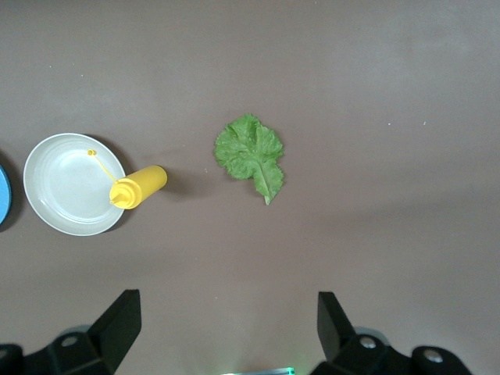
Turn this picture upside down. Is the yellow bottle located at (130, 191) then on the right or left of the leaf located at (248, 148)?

right

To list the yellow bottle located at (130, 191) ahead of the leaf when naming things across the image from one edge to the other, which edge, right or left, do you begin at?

left

